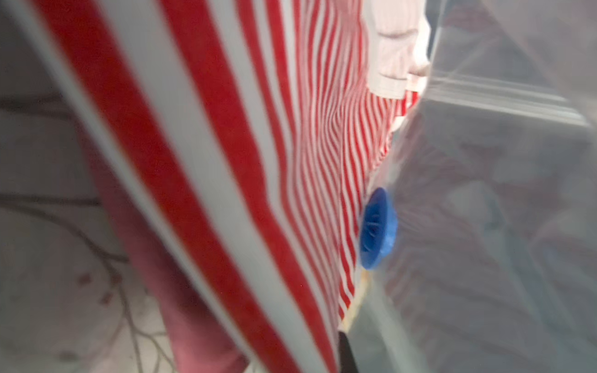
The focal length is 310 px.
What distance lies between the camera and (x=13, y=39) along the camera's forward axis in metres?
0.06

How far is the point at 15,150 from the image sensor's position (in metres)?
0.07

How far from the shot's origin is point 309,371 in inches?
3.07

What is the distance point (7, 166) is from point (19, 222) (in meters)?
0.01

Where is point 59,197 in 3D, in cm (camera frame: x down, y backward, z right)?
(0.2, -7.8, -5.6)

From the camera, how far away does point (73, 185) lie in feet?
0.26

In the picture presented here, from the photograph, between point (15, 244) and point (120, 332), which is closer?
point (15, 244)

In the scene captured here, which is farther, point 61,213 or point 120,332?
point 120,332

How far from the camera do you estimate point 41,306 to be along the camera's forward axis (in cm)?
8.2

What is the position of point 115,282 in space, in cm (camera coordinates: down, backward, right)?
(2.7, -9.9, -5.5)

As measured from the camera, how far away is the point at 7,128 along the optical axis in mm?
66

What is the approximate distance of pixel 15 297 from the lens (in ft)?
0.25

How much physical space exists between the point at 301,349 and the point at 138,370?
0.07m

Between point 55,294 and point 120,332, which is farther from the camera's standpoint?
point 120,332

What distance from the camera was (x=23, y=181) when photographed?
7.1 centimetres
